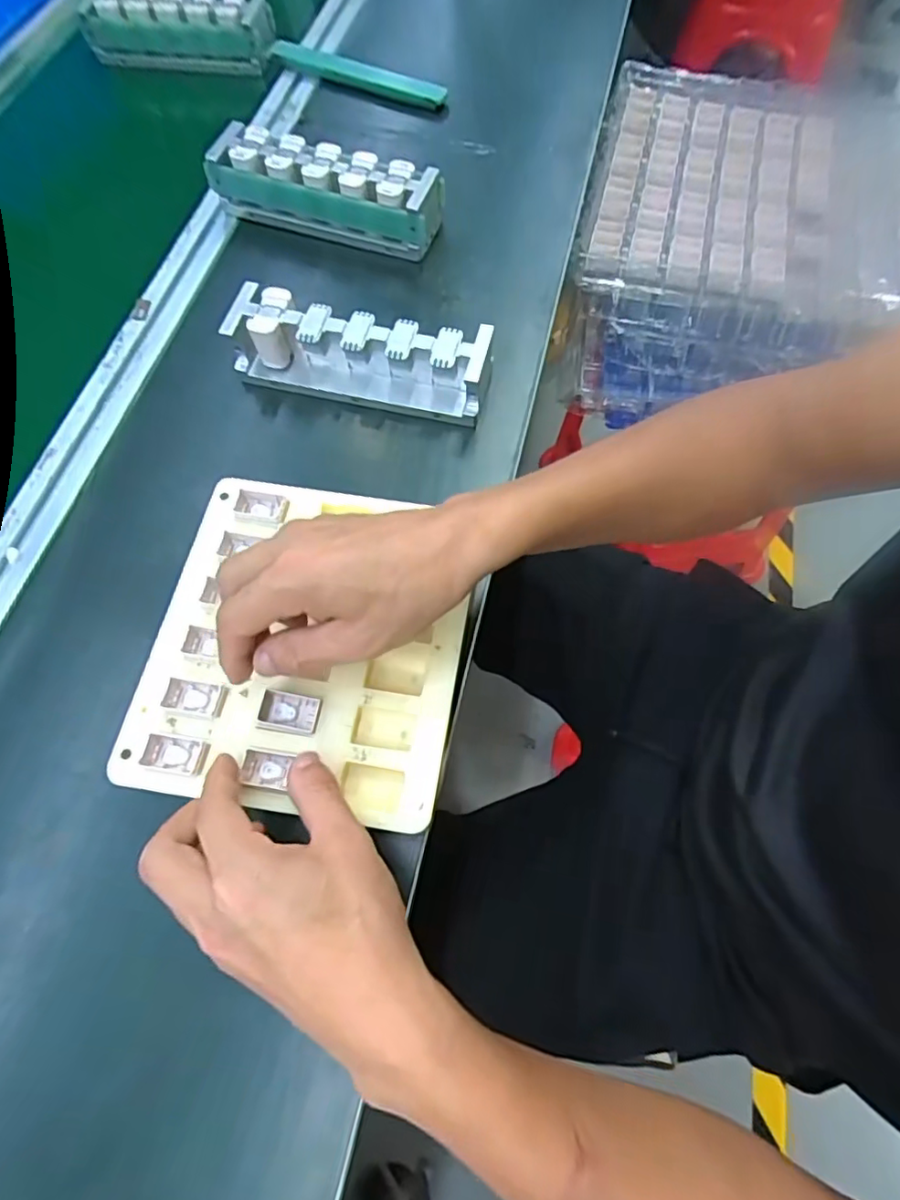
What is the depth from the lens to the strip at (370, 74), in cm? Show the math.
Opposite edges: (269, 51), (446, 102)
True size across the line of sight ≈ 19.0 cm
Apparent size = √((446 - 269)² + (102 - 51)²) = 184 px
Focal length ≈ 580 px
Depth = focal length · true size / apparent size = 580 · 19.0 / 184 = 59.9 cm
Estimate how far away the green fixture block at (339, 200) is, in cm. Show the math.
Opposite edges: (204, 162), (442, 218)
True size across the line of sight ≈ 21.1 cm
Apparent size = √((442 - 204)² + (218 - 162)²) = 244 px
Depth = focal length · true size / apparent size = 580 · 21.1 / 244 = 50.2 cm
